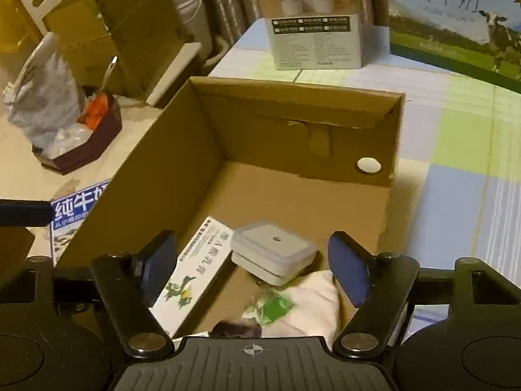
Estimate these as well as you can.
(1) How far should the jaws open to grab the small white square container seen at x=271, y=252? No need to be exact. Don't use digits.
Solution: Seven centimetres
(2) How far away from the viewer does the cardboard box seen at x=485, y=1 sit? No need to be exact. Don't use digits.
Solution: Thirty-five centimetres
